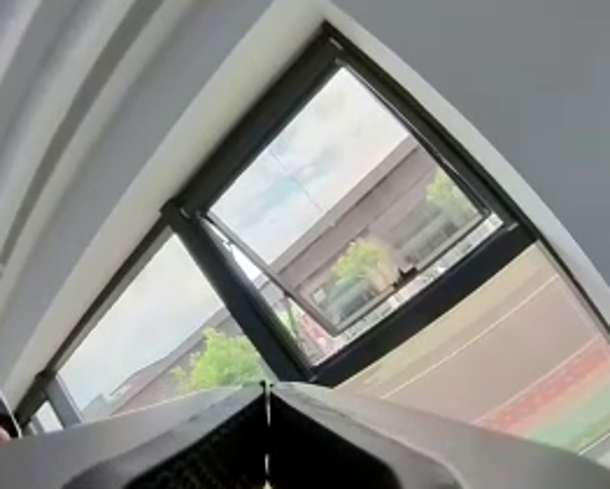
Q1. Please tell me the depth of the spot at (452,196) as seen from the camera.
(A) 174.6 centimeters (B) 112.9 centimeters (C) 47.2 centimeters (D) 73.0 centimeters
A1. B

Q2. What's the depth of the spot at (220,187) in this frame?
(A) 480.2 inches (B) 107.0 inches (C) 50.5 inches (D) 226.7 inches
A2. C

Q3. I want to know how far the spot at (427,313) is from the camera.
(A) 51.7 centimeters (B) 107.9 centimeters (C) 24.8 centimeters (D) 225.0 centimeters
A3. B

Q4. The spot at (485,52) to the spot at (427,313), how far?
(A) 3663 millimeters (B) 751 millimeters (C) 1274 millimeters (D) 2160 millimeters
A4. B

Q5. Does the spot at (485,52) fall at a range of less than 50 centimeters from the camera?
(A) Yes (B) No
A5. B

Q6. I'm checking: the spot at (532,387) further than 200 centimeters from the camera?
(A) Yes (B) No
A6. B

